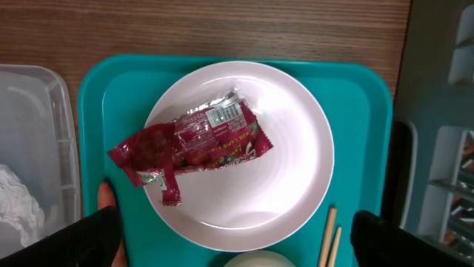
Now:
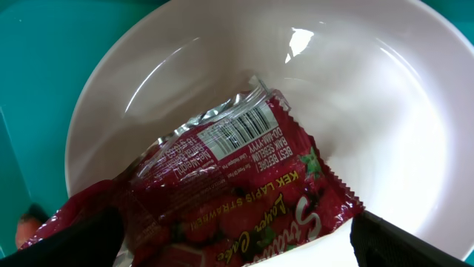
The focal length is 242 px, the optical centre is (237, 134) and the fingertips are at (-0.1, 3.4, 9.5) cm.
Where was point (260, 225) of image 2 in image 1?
[228, 155]
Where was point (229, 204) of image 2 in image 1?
[214, 148]
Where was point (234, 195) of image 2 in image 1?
[217, 145]
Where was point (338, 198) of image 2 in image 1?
[264, 142]
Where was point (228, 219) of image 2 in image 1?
[213, 153]
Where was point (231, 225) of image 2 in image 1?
[215, 155]
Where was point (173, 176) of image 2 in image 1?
[189, 132]
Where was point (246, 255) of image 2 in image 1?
[221, 163]
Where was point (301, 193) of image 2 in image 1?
[248, 141]
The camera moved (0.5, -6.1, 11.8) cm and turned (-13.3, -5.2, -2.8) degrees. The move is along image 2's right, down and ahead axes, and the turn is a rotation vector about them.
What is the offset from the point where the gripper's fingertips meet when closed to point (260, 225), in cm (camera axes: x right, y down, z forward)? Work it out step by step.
Same point in image 1: (228, 155)
Lens distortion: small
Without the rotation = (228, 155) rotated by (13.3, 5.2, 2.8) degrees = (250, 99)
Parallax in y = 99 - 225 = -126 px
Pixels from centre = 99 - 134 = -35 px
Depth = (focal length * move down - pixels from centre * move ahead) / parallax = (242 * (-6.1) - (-35) * 11.8) / (-126) = (-1476.2 - (-413)) / (-126) = -1063.2 / (-126) = 8.4 cm
Right of the camera = (x - centre x) * depth / focal length = (260 - 237) * 8.4 / 242 = 0.8 cm
Down from the camera = (y - centre y) * depth / focal length = (225 - 134) * 8.4 / 242 = 3.2 cm
Offset = (right, down, depth) - fingertips = (0.8, 3.2, 8.4) - (-0.1, 3.4, 9.5) = (0.9, -0.2, -1.1) cm
Would closing now pinch that exact spot? yes
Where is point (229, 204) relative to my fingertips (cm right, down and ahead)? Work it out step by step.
Same point in image 1: (214, 148)
Lens distortion: small
Without the rotation = (214, 148) rotated by (13.3, 5.2, 2.8) degrees = (237, 91)
Parallax in y = 91 - 204 = -113 px
Pixels from centre = 91 - 134 = -43 px
Depth = (focal length * move down - pixels from centre * move ahead) / parallax = (242 * (-6.1) - (-43) * 11.8) / (-113) = (-1476.2 - (-507.4)) / (-113) = -968.8 / (-113) = 8.6 cm
Right of the camera = (x - centre x) * depth / focal length = (229 - 237) * 8.6 / 242 = -0.3 cm
Down from the camera = (y - centre y) * depth / focal length = (204 - 134) * 8.6 / 242 = 2.5 cm
Offset = (right, down, depth) - fingertips = (-0.3, 2.5, 8.6) - (-0.1, 3.4, 9.5) = (-0.2, -0.9, -0.9) cm
Would closing now pinch that exact spot? maybe
